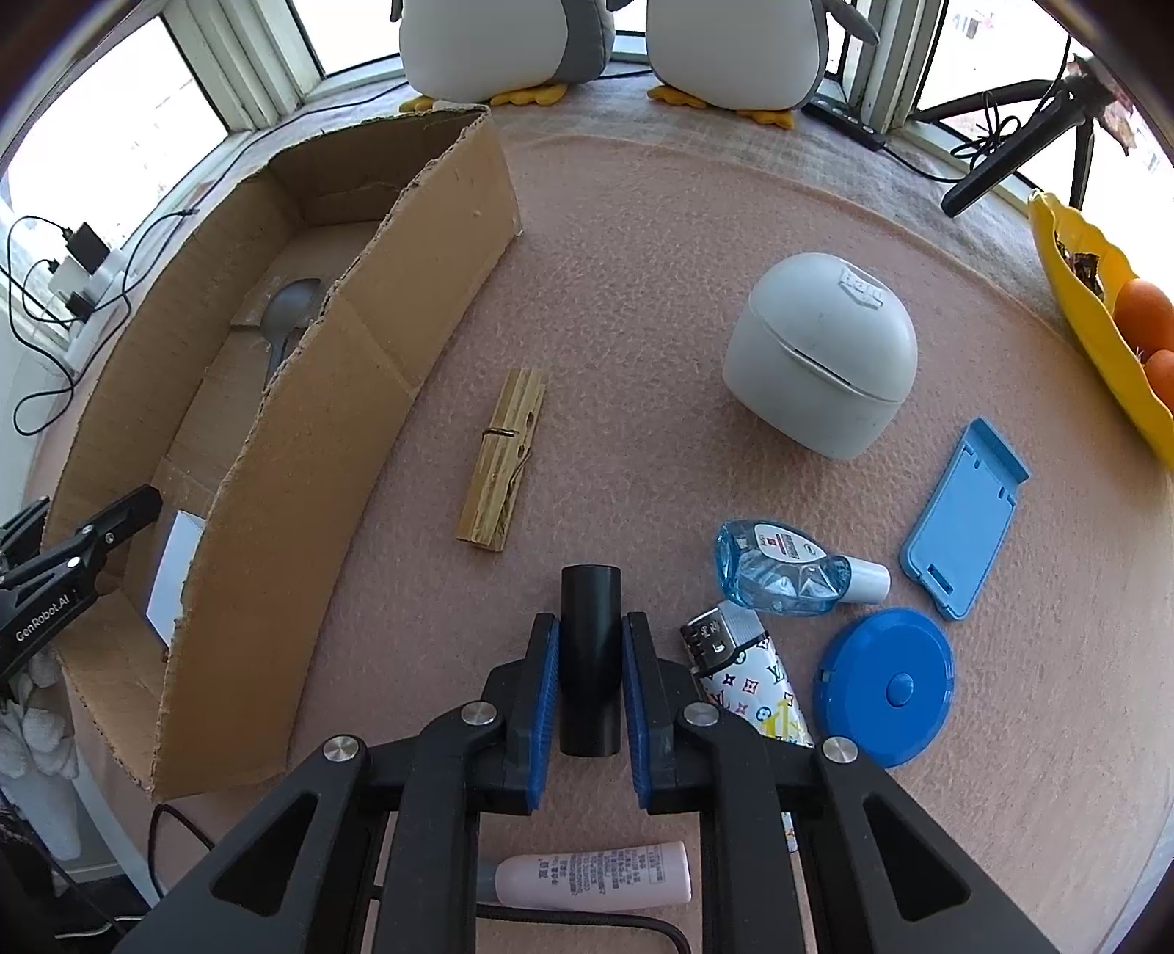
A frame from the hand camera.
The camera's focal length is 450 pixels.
From the camera's view, which side of the small blue bottle at (772,568) should you push, right or left, to slide it away from the wooden clothespin?

Left.

If the camera had to dodge the small blue bottle at (772,568), which way should it dodge, right or left?

Left.

